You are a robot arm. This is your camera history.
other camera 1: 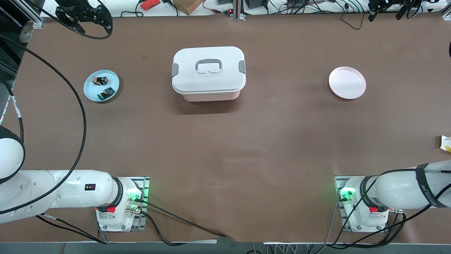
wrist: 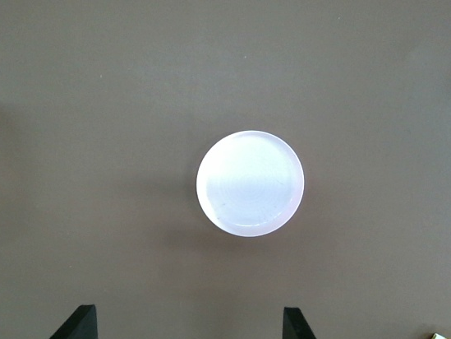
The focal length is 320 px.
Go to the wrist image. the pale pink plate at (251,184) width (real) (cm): 19
